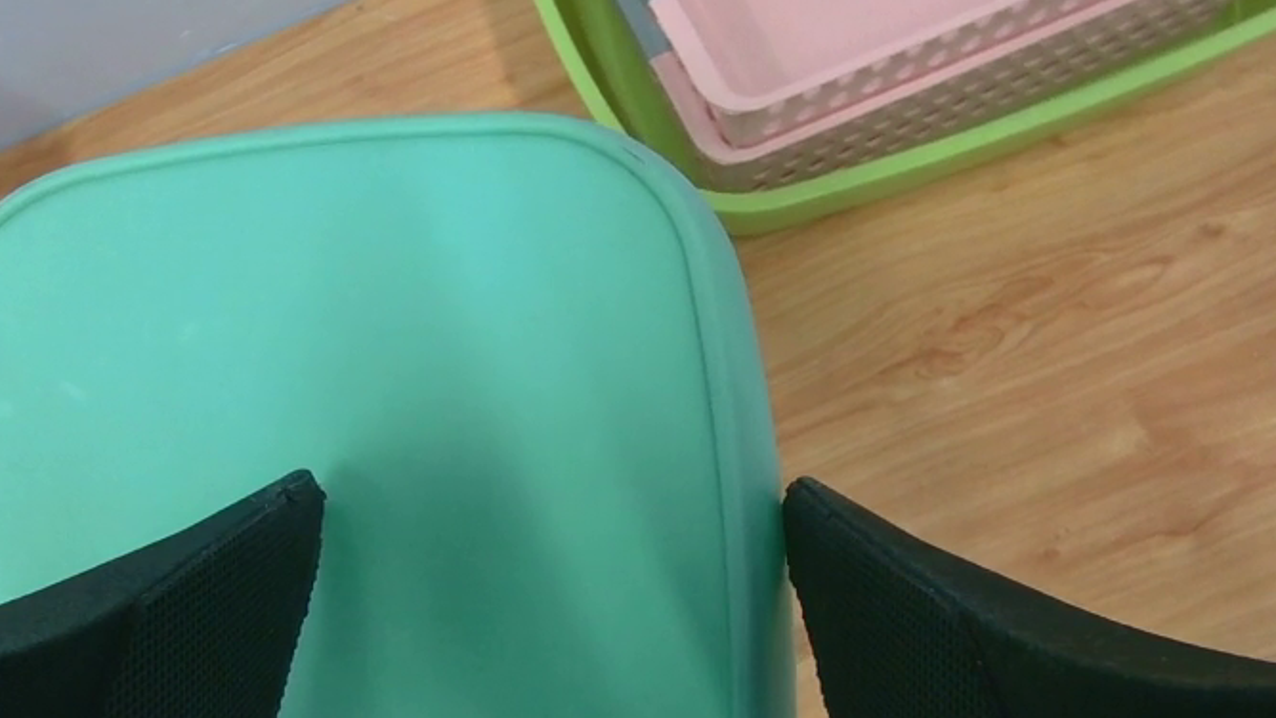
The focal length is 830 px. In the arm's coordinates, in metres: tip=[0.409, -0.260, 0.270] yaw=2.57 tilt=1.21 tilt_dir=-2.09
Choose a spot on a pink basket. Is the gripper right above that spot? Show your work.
Pink basket: at (1024, 67)
Spot straight below the gripper: (549, 492)
Error right in the picture ≈ 0.179 m
Error up in the picture ≈ 0.222 m
Picture right, in the arm's axes = (cos(yaw), sin(yaw)) = (cos(2.57), sin(2.57)) = (-0.841, 0.541)
Picture up, in the arm's axes = (-sin(yaw), cos(yaw)) = (-0.541, -0.841)
Move = error right · picture right + error up · picture up = 0.179 · (-0.841, 0.541) + 0.222 · (-0.541, -0.841) = (-0.271, -0.090) m
Goal = tip + move = (0.409, -0.260) + (-0.271, -0.090) = (0.138, -0.350) m
Distance to move = √((-0.271)² + (-0.090)²) = 0.286 m
Lined up (within 0.02 m)? 0.286 ≥ 0.02, so no
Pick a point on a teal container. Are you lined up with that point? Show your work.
Teal container: at (417, 306)
Spot straight below the gripper: (549, 492)
Error right in the picture ≈ -0.025 m
Error up in the picture ≈ 0.033 m
Picture right, in the arm's axes = (cos(yaw), sin(yaw)) = (cos(2.57), sin(2.57)) = (-0.841, 0.541)
Picture up, in the arm's axes = (-sin(yaw), cos(yaw)) = (-0.541, -0.841)
Move = error right · picture right + error up · picture up = -0.025 · (-0.841, 0.541) + 0.033 · (-0.541, -0.841) = (0.003, -0.041) m
Goal = tip + move = (0.409, -0.260) + (0.003, -0.041) = (0.412, -0.301) m
Distance to move = √(0.003² + (-0.041)²) = 0.041 m
Lined up (within 0.02 m)? 0.041 ≥ 0.02, so no
